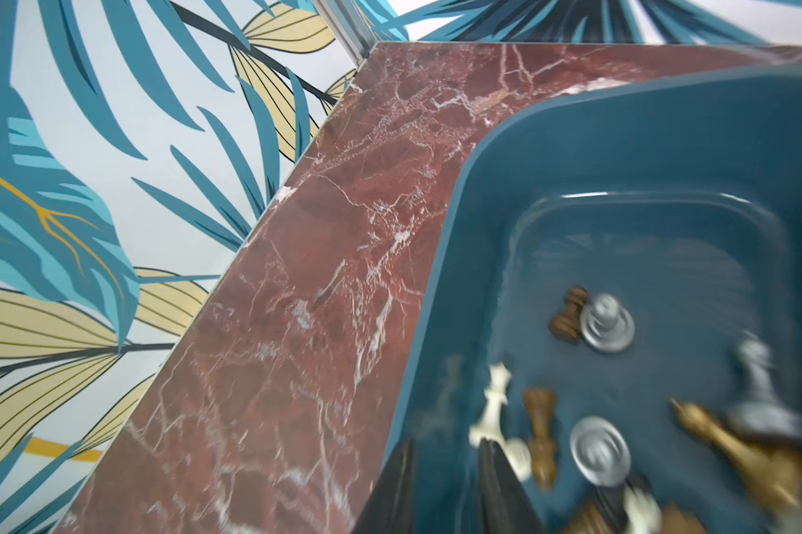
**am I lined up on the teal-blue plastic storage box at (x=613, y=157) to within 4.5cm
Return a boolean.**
false

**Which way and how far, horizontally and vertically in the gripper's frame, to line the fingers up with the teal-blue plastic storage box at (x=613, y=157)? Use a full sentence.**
The alignment correction needed for the teal-blue plastic storage box at (x=613, y=157) in the tool frame is 93mm right and 63mm up.

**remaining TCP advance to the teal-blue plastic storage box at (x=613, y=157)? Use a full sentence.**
Only counting the approach direction, the teal-blue plastic storage box at (x=613, y=157) is forward of the fingertip plane by 125mm.

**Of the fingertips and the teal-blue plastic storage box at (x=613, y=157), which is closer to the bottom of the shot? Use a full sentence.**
The fingertips are closer to the bottom edge than the teal-blue plastic storage box at (x=613, y=157).

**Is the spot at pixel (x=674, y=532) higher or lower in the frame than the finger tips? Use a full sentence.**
The spot at pixel (x=674, y=532) is lower in the frame.

